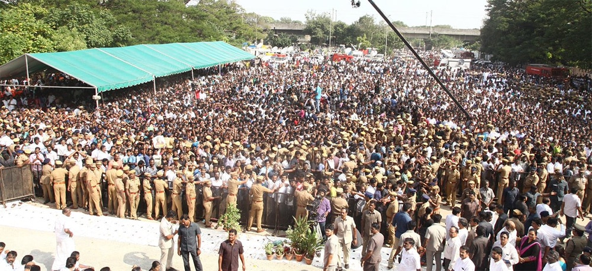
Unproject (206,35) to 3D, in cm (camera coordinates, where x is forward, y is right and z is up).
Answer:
(4312, -858, 961)

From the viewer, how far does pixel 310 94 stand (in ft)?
72.2

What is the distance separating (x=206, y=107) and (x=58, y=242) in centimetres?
1174

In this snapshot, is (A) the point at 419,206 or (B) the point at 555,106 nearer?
(A) the point at 419,206

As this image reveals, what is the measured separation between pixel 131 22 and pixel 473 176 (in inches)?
1354

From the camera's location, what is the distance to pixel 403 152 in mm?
11781

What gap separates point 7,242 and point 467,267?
808 centimetres

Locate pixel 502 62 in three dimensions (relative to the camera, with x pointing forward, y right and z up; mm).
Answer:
(48906, 22529, 7984)

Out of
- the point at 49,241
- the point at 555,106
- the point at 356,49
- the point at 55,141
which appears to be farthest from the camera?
the point at 356,49

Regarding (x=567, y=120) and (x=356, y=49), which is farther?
(x=356, y=49)

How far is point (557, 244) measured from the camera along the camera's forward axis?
27.7 feet

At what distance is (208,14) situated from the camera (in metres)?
46.8

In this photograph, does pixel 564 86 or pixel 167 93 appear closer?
pixel 167 93

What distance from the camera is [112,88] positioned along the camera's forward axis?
61.3ft

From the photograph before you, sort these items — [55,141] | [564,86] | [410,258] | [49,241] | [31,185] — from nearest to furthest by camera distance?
[410,258], [49,241], [31,185], [55,141], [564,86]

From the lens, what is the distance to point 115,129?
551 inches

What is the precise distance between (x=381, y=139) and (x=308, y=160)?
3.25 meters

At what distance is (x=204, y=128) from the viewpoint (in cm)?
1431

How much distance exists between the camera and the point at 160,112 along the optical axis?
17266mm

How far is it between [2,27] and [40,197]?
57.3 ft

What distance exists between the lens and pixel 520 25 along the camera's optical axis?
43.9 m

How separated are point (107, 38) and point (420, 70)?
23960 millimetres

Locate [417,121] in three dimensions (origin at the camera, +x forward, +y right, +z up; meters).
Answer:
(17.83, 4.84, 0.58)
